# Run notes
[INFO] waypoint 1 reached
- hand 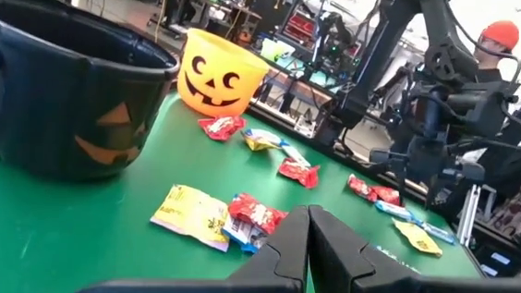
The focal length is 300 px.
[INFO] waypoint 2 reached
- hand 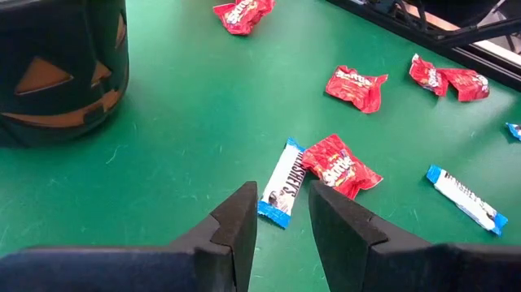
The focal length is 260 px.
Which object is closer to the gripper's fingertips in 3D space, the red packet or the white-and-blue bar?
the white-and-blue bar

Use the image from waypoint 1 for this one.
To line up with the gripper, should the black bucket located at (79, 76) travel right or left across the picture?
right

